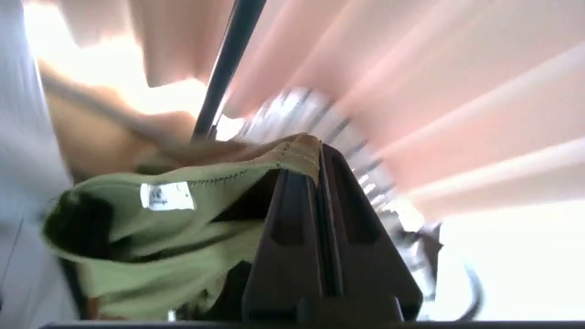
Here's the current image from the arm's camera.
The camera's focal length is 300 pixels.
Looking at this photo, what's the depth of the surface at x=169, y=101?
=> 734 mm
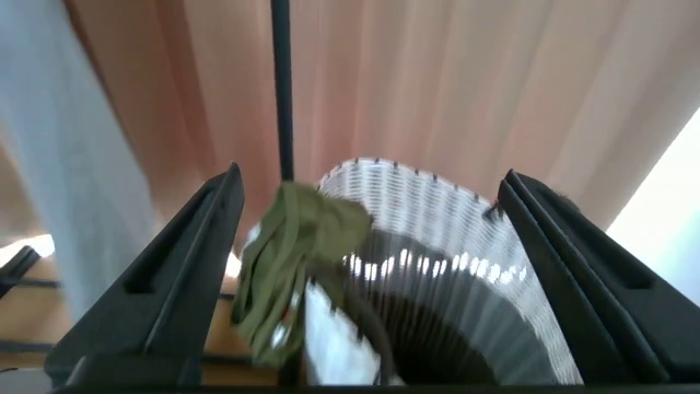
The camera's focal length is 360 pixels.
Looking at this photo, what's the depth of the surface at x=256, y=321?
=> 383 mm
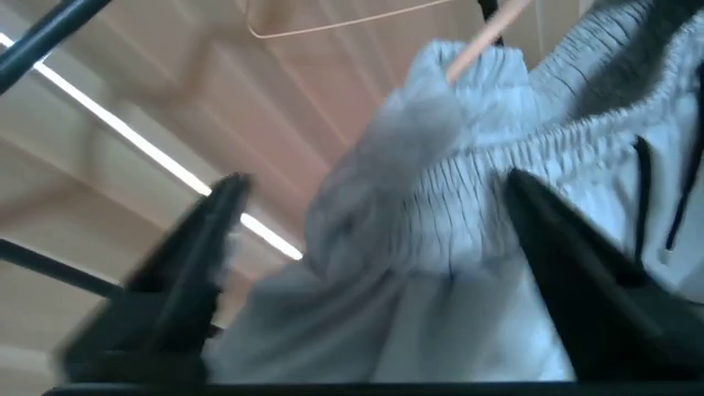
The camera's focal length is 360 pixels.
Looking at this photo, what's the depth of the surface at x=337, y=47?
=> 695 mm
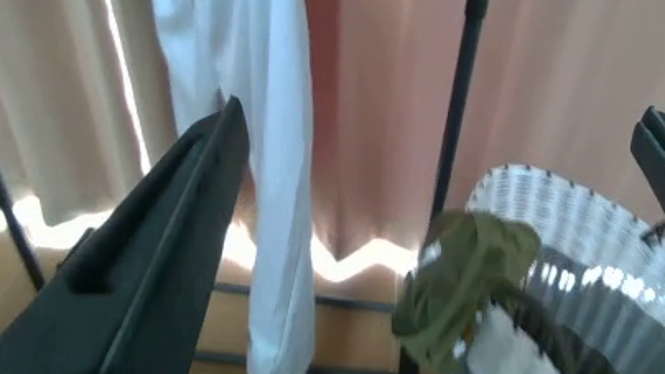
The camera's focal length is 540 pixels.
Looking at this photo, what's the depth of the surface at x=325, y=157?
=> 1064 mm
